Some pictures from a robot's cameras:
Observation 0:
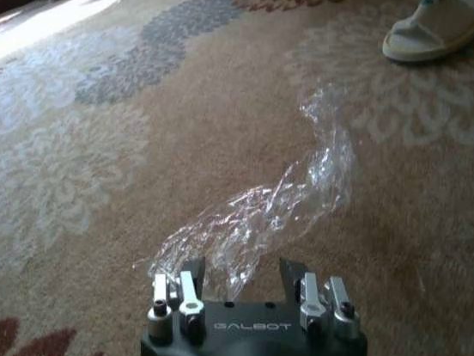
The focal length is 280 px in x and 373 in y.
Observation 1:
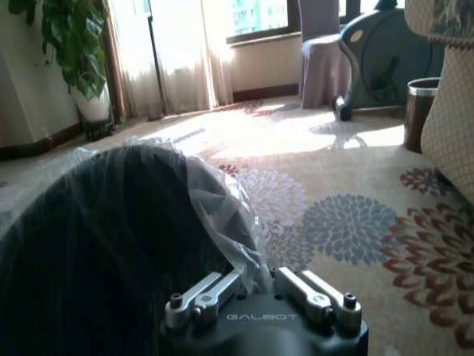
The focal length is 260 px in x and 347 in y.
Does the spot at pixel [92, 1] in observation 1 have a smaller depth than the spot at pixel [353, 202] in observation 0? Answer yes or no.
no
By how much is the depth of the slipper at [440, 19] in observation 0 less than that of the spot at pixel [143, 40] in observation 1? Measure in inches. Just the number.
98.4
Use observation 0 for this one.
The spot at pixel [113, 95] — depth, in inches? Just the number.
23.4
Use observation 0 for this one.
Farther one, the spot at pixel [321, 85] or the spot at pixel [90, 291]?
spot at pixel [321, 85]
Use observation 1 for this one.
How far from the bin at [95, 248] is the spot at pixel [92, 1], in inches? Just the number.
110.5
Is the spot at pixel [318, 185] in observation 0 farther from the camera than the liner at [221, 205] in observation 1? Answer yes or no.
yes
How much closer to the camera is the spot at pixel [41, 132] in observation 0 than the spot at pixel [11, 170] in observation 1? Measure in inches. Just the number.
64.9
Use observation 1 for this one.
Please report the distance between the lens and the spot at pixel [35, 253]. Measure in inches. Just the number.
7.2
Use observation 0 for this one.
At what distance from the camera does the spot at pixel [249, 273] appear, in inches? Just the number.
9.3
